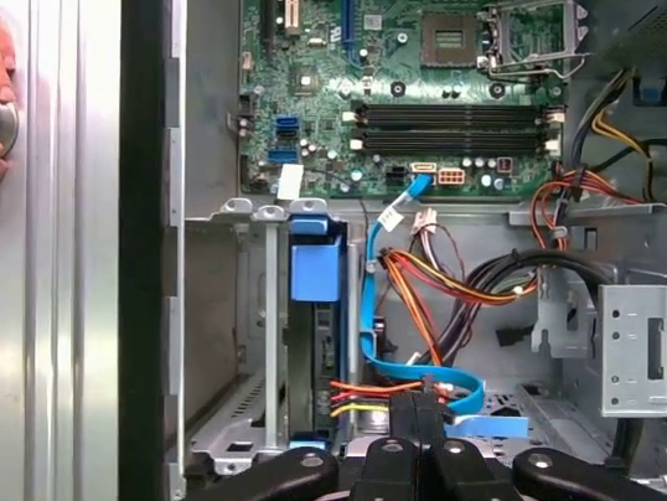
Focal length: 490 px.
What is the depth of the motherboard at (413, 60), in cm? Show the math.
Actual span ≈ 24.4 cm
Opposite edges: (241, 60), (573, 60)
Span in pixels = 573 − 241 = 332 px
Depth = focal length × actual span ÷ span in pixels = 490 × 24.4 ÷ 332 = 36.0 cm
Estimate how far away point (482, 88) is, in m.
0.370
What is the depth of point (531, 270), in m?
0.355
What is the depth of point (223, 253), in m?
0.351
